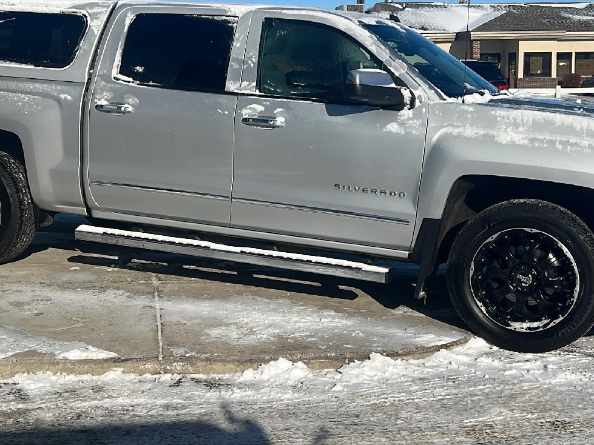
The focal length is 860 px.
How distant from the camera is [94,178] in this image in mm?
6119

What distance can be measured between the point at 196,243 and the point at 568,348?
2501 mm

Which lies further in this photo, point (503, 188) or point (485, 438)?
point (503, 188)

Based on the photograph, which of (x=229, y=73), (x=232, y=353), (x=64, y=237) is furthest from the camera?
(x=64, y=237)

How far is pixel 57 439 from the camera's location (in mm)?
3846

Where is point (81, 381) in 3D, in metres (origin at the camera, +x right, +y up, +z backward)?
(-1.13, -0.83, -4.54)

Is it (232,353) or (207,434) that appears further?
(232,353)

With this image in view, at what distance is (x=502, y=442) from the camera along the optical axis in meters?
3.96

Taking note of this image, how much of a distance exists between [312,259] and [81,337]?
1540mm

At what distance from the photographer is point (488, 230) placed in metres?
5.14

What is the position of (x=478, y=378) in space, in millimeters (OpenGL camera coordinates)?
(987, -849, -4766)

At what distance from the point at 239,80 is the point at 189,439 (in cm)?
266

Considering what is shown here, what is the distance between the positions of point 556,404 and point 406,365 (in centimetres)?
86

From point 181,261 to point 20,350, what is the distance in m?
2.29

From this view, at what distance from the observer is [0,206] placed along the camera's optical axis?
6.45 metres

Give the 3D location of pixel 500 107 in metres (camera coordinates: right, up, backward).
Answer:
(1.24, 0.70, -5.23)

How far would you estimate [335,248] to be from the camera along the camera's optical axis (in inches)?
224

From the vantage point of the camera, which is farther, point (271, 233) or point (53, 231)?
point (53, 231)

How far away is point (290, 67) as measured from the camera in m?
5.70

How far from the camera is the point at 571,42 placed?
48882mm

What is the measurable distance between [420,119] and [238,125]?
121cm

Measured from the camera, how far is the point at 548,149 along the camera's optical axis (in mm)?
5010

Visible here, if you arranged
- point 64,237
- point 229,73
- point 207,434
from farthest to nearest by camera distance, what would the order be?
1. point 64,237
2. point 229,73
3. point 207,434
